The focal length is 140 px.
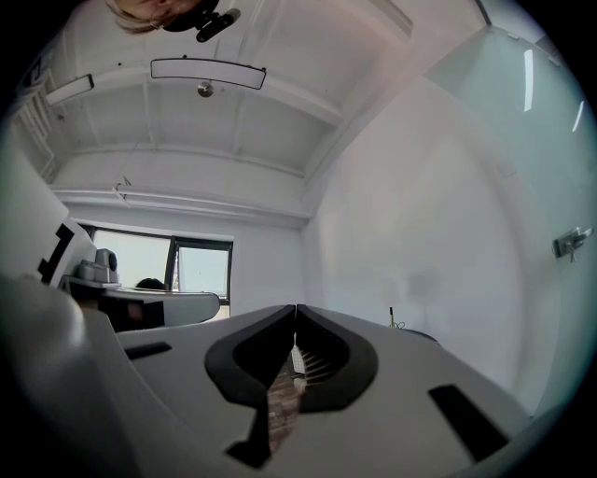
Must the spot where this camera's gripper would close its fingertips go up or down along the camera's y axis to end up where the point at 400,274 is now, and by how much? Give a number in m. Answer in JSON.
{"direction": "down", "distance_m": 0.195}

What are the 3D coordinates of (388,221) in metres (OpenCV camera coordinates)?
(0.681, -0.122, 0.951)

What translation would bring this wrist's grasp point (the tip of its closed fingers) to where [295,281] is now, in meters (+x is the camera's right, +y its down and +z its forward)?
(-0.035, 0.597, 1.942)

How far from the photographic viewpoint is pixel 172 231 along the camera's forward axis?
151.9 centimetres

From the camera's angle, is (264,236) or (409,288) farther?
(264,236)

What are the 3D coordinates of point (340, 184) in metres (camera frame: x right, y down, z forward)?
(0.476, -0.595, 1.471)

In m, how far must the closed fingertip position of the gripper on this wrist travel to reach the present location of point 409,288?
1.025

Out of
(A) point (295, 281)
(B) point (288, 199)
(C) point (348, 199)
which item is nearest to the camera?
(C) point (348, 199)

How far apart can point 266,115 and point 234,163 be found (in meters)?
0.928

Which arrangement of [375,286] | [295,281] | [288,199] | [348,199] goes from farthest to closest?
[288,199] > [295,281] > [348,199] > [375,286]

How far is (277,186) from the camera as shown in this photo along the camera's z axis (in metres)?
2.328

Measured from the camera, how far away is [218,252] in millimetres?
1999

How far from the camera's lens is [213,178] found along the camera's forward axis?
1860 mm

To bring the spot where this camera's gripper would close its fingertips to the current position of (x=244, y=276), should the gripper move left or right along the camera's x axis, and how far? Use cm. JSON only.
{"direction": "left", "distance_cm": 69.4}

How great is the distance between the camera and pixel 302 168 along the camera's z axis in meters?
2.643

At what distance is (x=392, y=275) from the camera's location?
34.90 inches

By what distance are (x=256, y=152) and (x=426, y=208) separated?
8.299 ft

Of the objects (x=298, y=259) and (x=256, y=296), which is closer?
(x=256, y=296)

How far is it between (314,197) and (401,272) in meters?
1.489

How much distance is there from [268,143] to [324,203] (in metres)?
1.456

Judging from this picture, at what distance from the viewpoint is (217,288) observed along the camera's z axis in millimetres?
1891

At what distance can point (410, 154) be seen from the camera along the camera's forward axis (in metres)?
0.766

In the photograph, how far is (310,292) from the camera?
1887 mm

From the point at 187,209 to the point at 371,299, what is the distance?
2.249 meters

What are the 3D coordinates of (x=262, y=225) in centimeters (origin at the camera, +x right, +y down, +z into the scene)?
(-53.7, -19.0, 209.3)

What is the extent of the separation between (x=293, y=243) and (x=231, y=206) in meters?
1.074

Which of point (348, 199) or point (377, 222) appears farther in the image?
point (348, 199)
